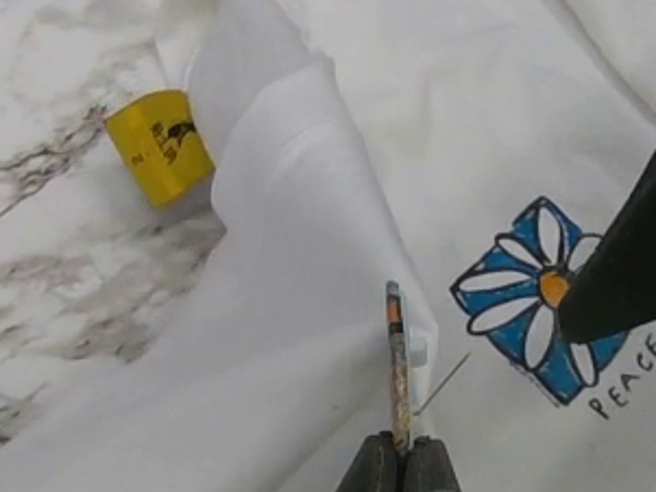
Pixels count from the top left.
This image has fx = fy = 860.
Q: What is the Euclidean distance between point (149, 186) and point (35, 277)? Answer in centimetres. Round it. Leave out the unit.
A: 5
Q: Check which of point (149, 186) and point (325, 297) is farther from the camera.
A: point (149, 186)
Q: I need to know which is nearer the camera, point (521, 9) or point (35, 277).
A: point (35, 277)
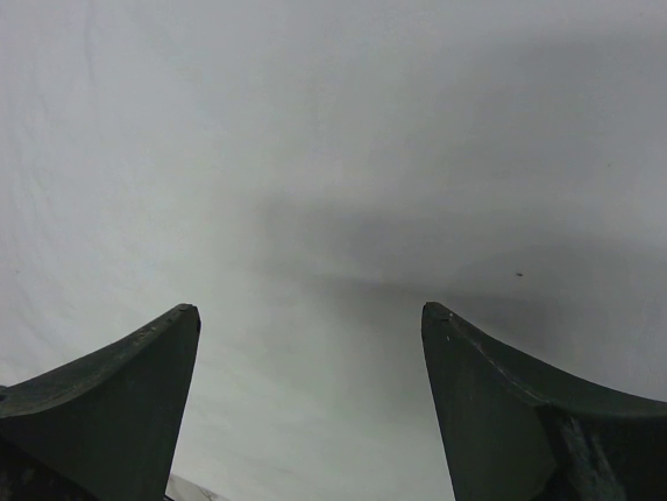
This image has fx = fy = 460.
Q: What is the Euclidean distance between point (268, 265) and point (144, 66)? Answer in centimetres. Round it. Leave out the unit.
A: 10
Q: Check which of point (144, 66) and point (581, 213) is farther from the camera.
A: point (144, 66)
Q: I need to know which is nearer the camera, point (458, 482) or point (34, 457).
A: point (34, 457)
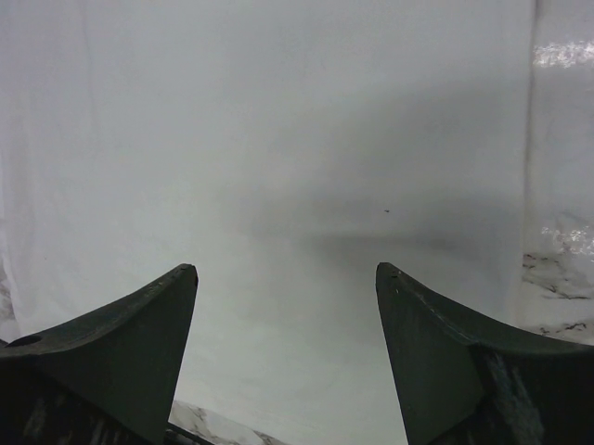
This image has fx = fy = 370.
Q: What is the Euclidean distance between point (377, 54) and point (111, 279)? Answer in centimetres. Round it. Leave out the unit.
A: 27
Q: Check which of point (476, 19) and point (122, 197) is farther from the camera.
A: point (122, 197)
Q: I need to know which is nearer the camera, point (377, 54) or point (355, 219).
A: point (377, 54)
